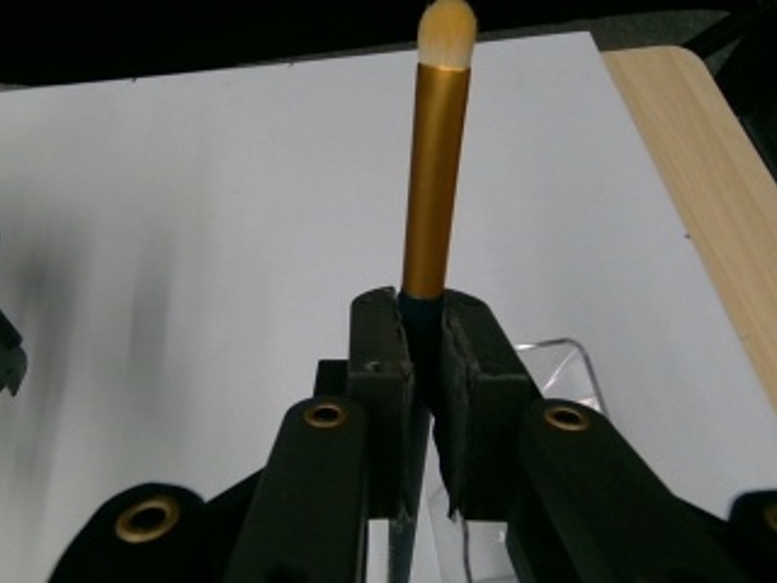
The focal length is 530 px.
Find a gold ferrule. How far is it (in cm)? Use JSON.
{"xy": [443, 83], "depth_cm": 7.1}
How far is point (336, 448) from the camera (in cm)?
6.3
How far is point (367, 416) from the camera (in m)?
0.070
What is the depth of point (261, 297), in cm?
33.2
